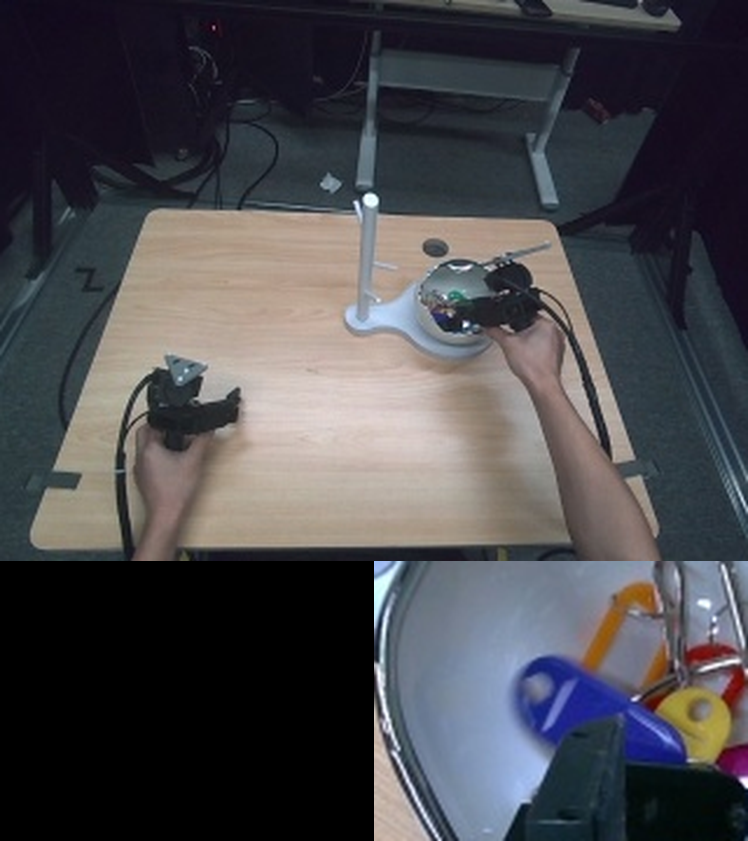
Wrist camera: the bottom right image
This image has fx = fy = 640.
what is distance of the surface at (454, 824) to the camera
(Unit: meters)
0.122 m

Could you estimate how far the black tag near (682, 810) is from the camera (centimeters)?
14.0 cm

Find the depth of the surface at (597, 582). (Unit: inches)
6.6 in

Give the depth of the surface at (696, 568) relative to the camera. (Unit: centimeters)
16.7 cm

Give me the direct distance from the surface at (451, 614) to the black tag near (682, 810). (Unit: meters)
0.064 m

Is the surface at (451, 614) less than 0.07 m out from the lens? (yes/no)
no

